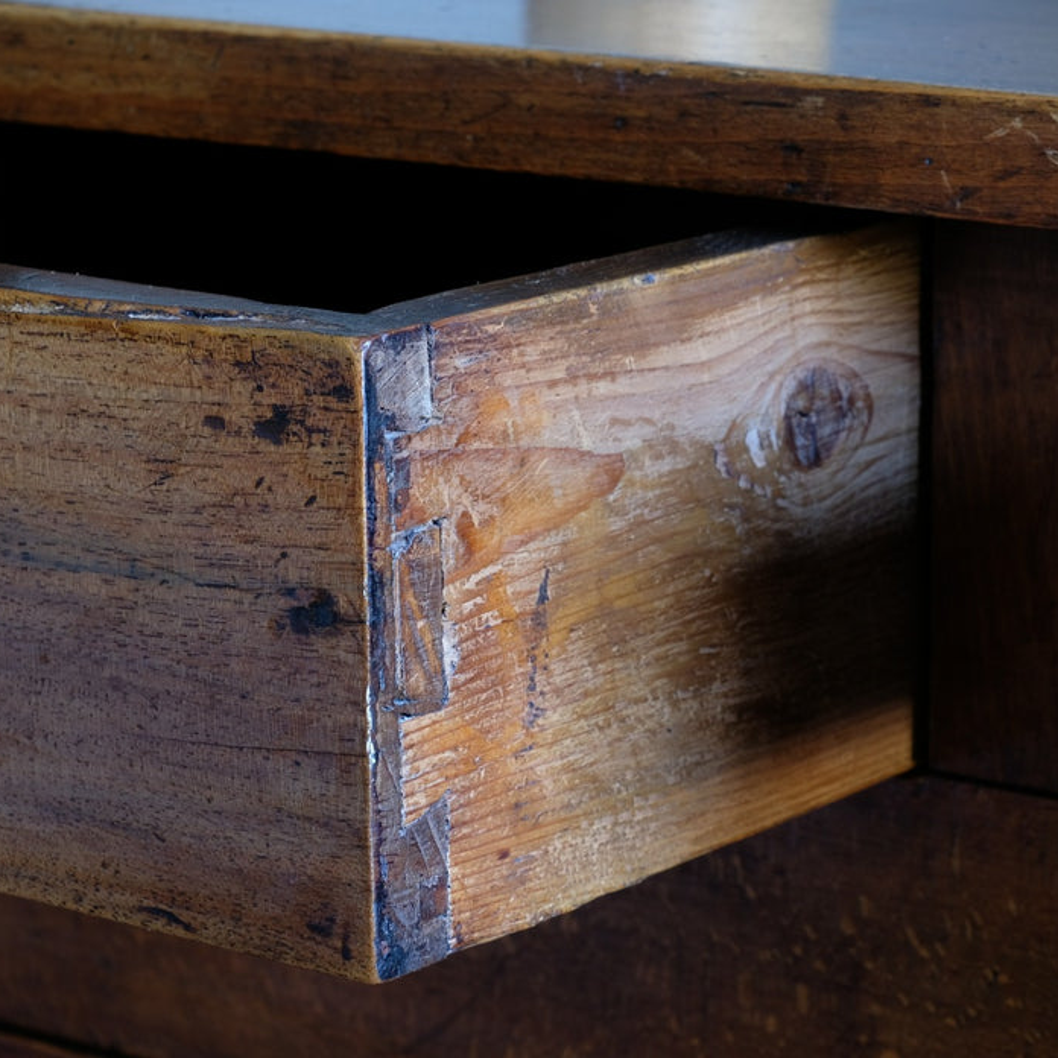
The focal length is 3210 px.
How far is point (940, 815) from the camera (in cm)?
76.5
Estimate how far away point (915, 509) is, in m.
0.717
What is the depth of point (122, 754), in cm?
60.9
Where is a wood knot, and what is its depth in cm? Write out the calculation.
Position in the image: (823, 412)
Opposite edges: (801, 467), (841, 365)
Size in pixels = sqrt((841 - 801)^2 + (467 - 365)^2) = 110 px
True size: about 2.3 cm
Depth = focal length * true size / size in pixels = 3210 * 2.3 / 110 = 67.1 cm
